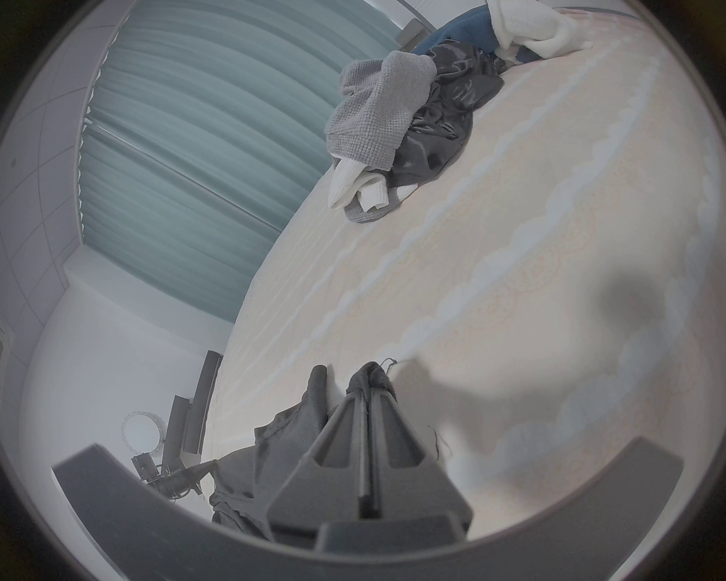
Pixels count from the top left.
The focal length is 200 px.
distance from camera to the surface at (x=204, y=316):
211 cm
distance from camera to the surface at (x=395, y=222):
19 cm
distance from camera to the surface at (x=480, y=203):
12 cm
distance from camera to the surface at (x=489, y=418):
7 cm
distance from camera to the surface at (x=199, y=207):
133 cm
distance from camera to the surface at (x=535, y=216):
8 cm
